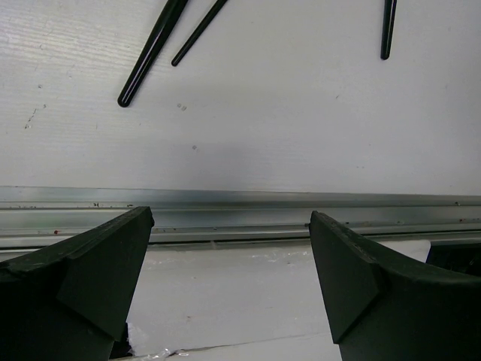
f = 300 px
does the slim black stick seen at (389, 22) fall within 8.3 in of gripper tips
no
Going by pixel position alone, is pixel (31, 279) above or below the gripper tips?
below
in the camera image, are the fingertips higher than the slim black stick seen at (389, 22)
no
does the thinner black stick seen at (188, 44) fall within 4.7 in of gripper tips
no
